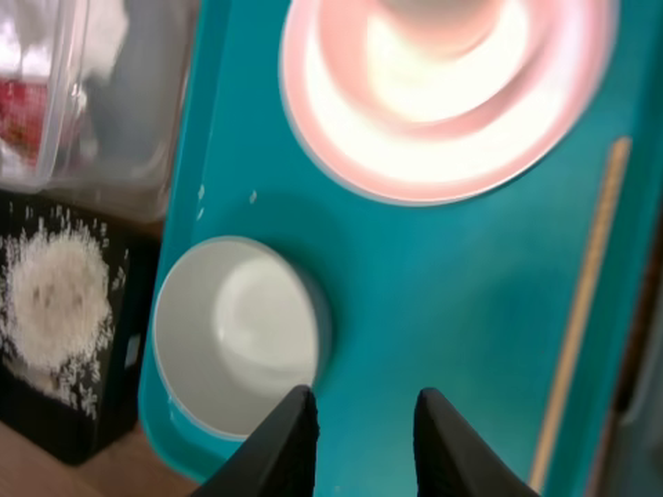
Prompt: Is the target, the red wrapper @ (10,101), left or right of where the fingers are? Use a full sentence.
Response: Relative to the gripper, the red wrapper @ (10,101) is on the left.

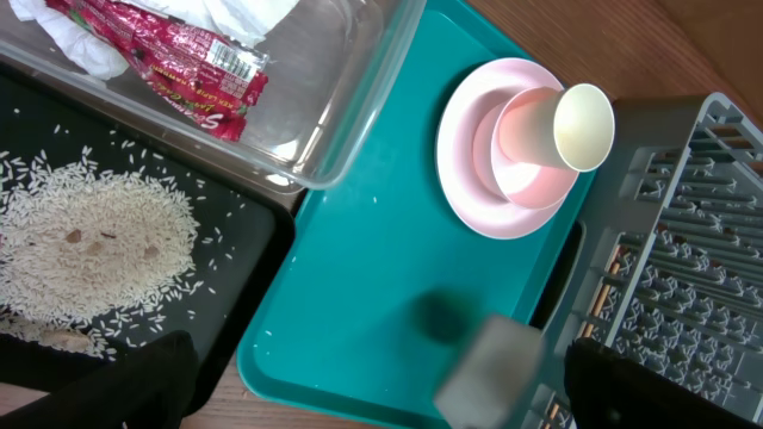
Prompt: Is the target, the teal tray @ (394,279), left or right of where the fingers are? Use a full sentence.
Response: Relative to the gripper, the teal tray @ (394,279) is on the right.

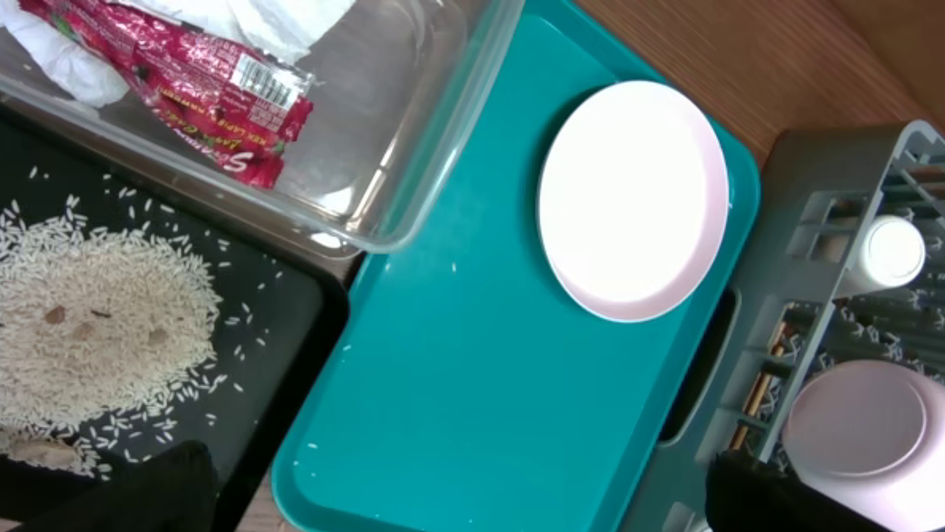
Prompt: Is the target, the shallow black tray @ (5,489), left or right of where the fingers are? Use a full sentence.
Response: Relative to the gripper, the shallow black tray @ (5,489) is on the left.

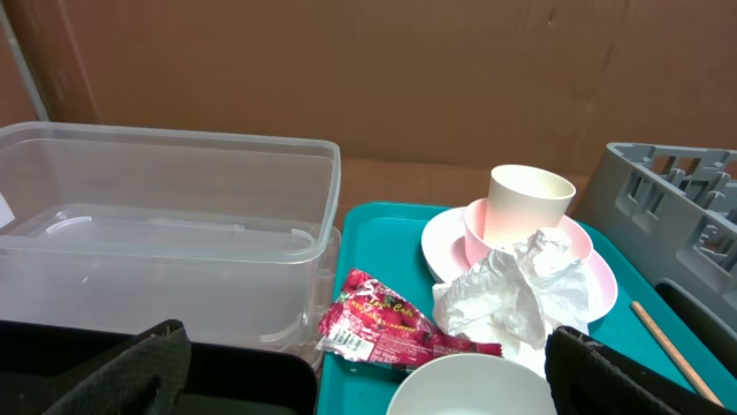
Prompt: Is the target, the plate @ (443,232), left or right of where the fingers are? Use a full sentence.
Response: Relative to the gripper, the plate @ (443,232) is on the right.

